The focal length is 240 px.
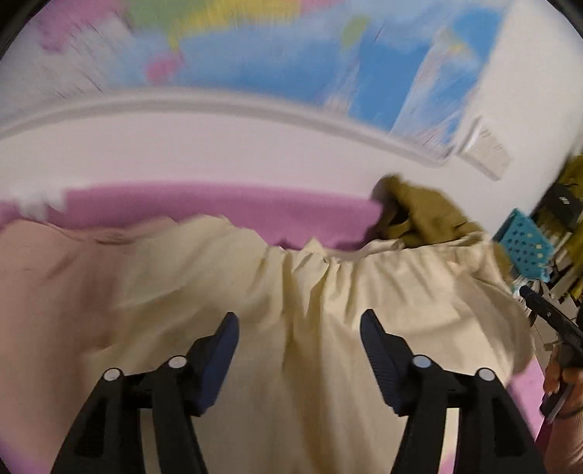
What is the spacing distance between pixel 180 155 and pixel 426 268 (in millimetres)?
345

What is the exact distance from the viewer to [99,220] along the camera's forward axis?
231mm

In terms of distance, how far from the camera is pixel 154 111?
20.2 cm

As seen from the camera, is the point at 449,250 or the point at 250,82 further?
the point at 449,250

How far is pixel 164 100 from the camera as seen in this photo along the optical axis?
0.200 metres

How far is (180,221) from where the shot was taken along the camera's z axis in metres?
0.274

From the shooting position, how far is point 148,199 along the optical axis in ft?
0.838

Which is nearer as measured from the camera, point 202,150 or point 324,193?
point 202,150

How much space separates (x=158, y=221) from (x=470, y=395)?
31.3 cm

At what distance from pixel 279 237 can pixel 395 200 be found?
0.209 metres

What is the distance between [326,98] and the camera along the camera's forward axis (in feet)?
0.825

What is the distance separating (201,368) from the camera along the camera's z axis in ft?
0.224

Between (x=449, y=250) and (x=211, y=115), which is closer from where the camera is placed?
(x=211, y=115)

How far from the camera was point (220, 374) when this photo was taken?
79 mm

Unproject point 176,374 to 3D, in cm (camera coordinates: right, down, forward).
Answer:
(-3.8, 4.4, 6.2)

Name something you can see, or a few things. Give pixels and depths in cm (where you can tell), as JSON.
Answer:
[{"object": "cream garment", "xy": [298, 298]}, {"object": "pink bedsheet", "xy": [220, 209], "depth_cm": 29.2}]

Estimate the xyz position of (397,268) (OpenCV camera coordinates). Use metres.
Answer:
(0.135, 0.039, 0.282)

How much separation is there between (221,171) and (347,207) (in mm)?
199
